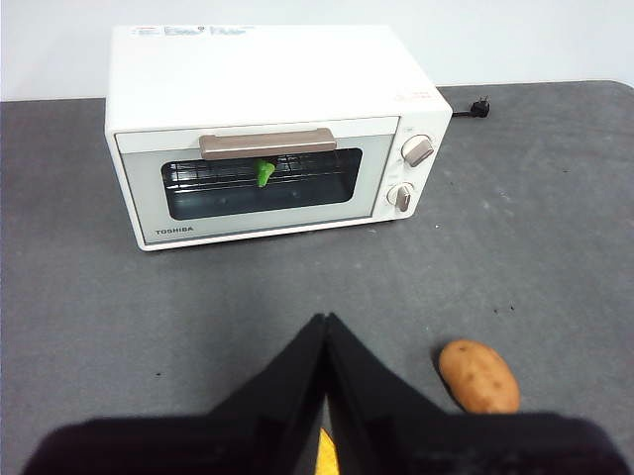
Operator: What's the depth to the spot at pixel <14, 387>? (Unit: inches)
Robot: About 17.7 inches.
Operator: What's the depth to the spot at pixel <457, 161>? (Unit: inches)
Robot: About 30.8 inches.
Operator: What's the depth to the spot at pixel <411, 24>? (Unit: inches)
Robot: About 32.8 inches.
Operator: What's the depth to the spot at pixel <324, 308>? (Unit: inches)
Robot: About 21.8 inches.
Operator: What's the depth to the spot at pixel <465, 221>? (Unit: inches)
Robot: About 27.0 inches.
Operator: What's the depth to the spot at pixel <307, 114>? (Unit: inches)
Robot: About 18.0 inches.
